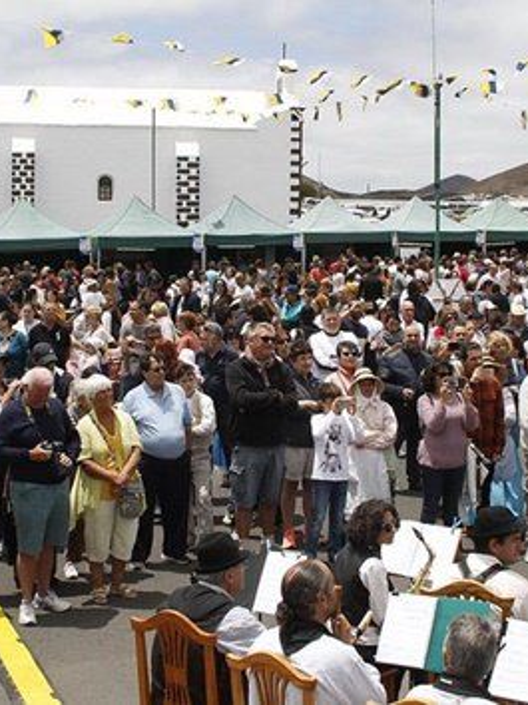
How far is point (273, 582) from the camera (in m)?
6.375
